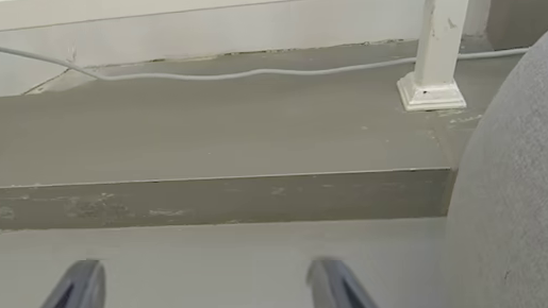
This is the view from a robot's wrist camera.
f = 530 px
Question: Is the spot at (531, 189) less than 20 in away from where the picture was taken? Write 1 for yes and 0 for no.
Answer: 1

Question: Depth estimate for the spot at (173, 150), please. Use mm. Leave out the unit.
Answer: 663

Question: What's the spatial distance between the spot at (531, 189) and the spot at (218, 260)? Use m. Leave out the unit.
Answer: 0.374

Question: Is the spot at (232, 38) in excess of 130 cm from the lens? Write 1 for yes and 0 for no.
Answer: 0

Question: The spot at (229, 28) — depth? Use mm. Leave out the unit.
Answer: 894

